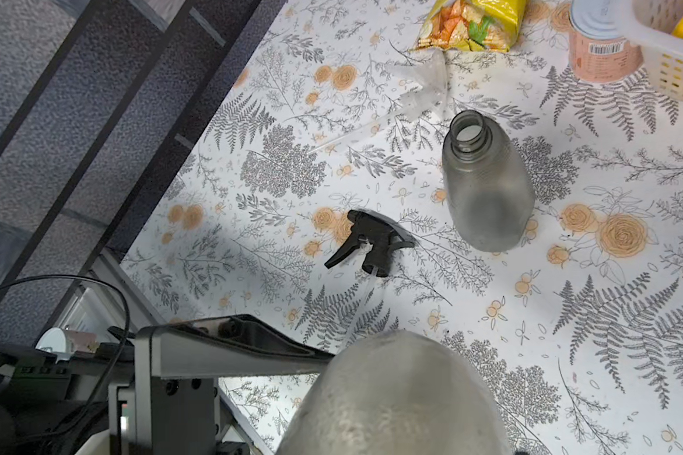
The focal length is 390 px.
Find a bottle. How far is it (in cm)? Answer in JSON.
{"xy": [489, 188], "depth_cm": 30.6}
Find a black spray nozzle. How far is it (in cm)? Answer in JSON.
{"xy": [372, 229], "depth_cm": 45.4}
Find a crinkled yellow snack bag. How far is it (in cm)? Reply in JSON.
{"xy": [473, 20], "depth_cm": 44.7}
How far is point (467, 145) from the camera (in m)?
0.289
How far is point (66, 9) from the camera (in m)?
0.504
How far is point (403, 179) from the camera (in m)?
0.475
